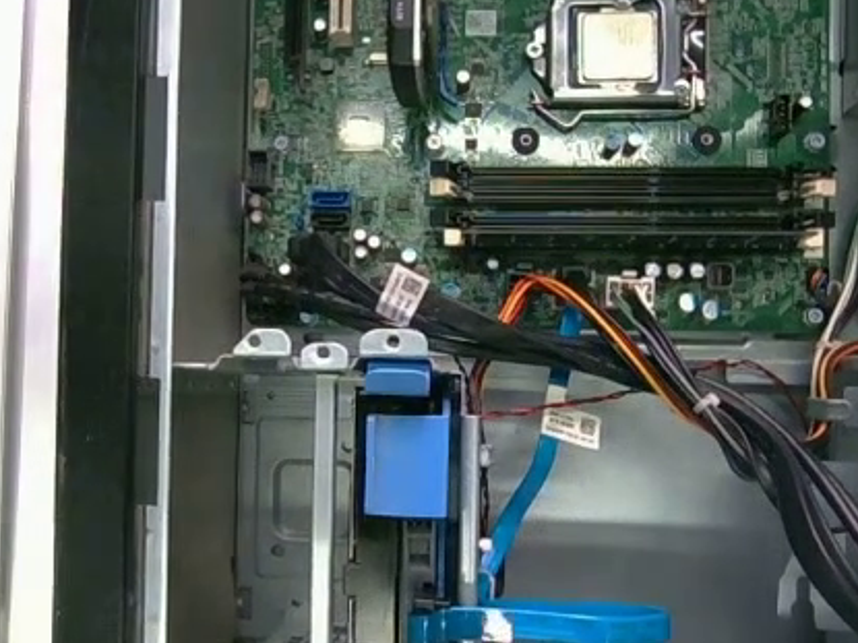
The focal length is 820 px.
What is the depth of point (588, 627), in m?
0.21
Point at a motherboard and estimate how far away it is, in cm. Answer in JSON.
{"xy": [528, 67], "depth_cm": 35.3}
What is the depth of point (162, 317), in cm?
20.9
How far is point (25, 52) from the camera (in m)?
0.40
